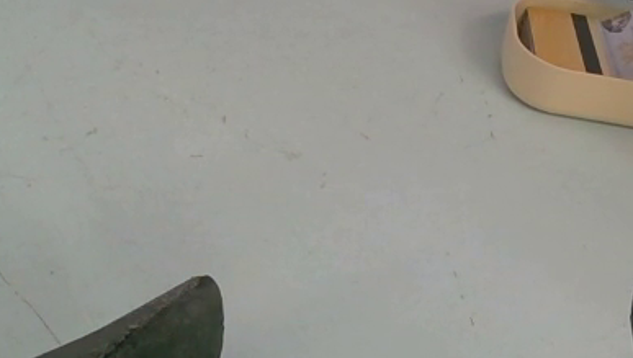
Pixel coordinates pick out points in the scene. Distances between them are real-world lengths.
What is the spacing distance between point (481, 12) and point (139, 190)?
1.074ft

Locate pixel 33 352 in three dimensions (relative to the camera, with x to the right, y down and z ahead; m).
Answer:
(-0.126, 0.079, 0.340)

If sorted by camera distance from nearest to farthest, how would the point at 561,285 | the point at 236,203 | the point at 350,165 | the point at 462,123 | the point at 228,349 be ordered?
1. the point at 228,349
2. the point at 561,285
3. the point at 236,203
4. the point at 350,165
5. the point at 462,123

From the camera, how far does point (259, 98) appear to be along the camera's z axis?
48.0cm

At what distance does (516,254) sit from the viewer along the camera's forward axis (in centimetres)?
39.8

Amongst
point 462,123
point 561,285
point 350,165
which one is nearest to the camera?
point 561,285

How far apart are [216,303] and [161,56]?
37.8 cm

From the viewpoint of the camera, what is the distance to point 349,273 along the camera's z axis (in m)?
0.382

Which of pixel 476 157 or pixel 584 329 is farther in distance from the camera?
pixel 476 157

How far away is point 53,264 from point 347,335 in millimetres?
152

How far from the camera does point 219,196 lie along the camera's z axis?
41.5 cm

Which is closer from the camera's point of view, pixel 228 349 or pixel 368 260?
pixel 228 349

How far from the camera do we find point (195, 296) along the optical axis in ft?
0.449

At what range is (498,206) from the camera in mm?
425

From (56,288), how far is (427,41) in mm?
322

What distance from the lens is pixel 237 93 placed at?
0.481 meters

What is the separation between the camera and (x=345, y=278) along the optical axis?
1.246 feet

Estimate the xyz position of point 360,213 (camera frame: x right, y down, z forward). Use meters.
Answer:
(0.027, 0.020, 0.414)

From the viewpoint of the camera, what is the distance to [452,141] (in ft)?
1.524

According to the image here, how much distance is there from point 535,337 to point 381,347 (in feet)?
0.274

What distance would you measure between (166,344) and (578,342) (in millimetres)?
294

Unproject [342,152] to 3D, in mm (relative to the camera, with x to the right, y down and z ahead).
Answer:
(18, -16, 450)

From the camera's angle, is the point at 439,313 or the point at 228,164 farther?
the point at 228,164
